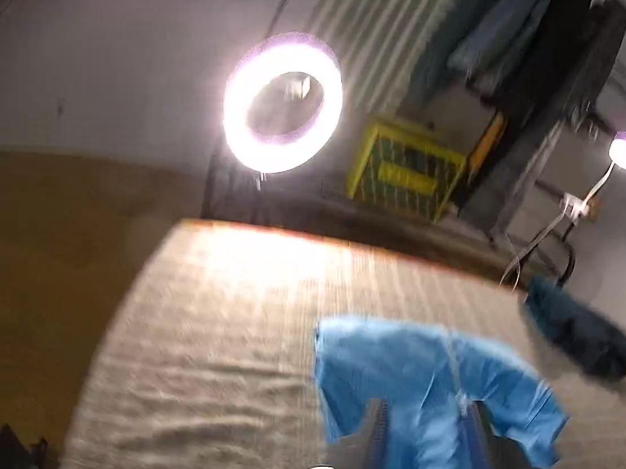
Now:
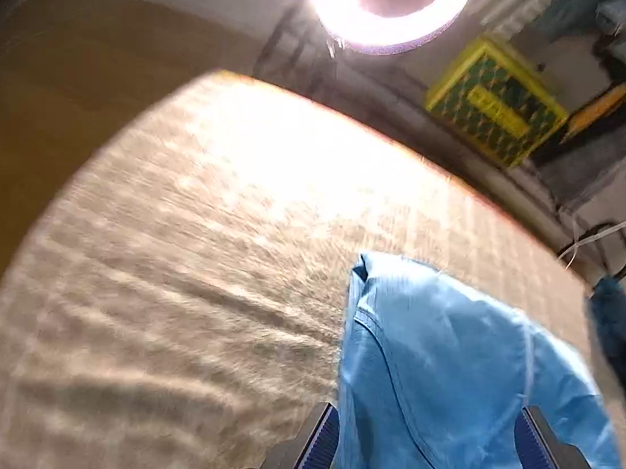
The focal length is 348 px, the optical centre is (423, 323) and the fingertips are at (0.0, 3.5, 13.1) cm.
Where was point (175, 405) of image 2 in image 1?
[225, 432]
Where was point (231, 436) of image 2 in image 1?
[262, 442]
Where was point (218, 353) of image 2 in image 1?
[244, 399]
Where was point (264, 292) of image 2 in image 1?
[263, 361]
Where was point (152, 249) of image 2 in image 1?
[186, 351]
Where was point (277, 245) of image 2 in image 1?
[263, 332]
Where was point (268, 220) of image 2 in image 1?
[253, 318]
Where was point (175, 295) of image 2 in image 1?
[209, 373]
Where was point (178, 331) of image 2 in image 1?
[217, 392]
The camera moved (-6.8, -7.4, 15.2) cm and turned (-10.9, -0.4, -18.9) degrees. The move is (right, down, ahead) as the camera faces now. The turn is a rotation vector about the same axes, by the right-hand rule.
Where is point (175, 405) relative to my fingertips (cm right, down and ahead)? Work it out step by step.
Match in image 1: (225, 432)
Lens distortion: too large to triangulate
Depth: about 18.3 cm
Right of the camera: about -16.6 cm
Down from the camera: about 5.4 cm
From the fingertips = (right, down, depth) - fingertips = (-16.6, 5.4, 18.3) - (0.0, 3.5, 13.1) = (-16.6, 1.9, 5.2) cm
Would closing now pinch that exact spot? no
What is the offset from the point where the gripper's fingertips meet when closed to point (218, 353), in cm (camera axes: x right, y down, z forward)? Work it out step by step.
Match in image 1: (244, 399)
Lens distortion: large, but it has little effect on this depth
Corrected for the turn = (244, 399) rotated by (10.9, 0.4, 18.9) degrees = (244, 272)
Shift in y = 272 - 353 = -81 px
Pixels from centre = 272 - 323 = -51 px
Depth = (focal length * move down - pixels from centre * move ahead) / shift = (348 * (-7.4) - (-51) * 15.2) / (-81) = (-2575.2 - (-775.2)) / (-81) = -1800 / (-81) = 22.2 cm
Right of the camera: about -15.1 cm
Down from the camera: about 2.2 cm
From the fingertips = (right, down, depth) - fingertips = (-15.1, 2.2, 22.2) - (0.0, 3.5, 13.1) = (-15.1, -1.3, 9.1) cm
Would closing now pinch that exact spot? no
